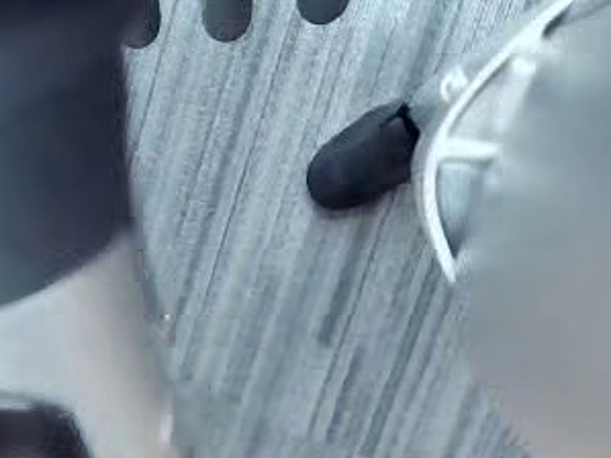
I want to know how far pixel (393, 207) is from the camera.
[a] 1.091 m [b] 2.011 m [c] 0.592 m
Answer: [c]
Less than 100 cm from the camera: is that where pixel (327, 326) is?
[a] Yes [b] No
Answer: [a]
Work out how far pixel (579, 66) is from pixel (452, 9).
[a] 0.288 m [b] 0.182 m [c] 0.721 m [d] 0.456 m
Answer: [d]
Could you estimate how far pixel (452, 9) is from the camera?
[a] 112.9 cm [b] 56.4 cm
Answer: [b]
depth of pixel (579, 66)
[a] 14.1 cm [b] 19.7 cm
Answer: [a]
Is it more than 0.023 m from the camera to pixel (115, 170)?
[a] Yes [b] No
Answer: [a]
